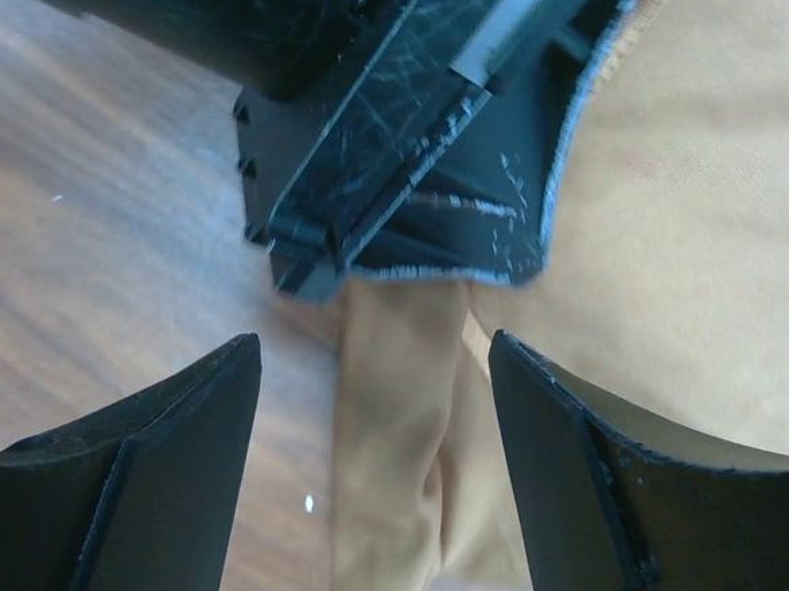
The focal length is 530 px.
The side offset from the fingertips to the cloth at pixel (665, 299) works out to 103 mm right.
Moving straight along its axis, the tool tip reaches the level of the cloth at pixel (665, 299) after 33 mm.
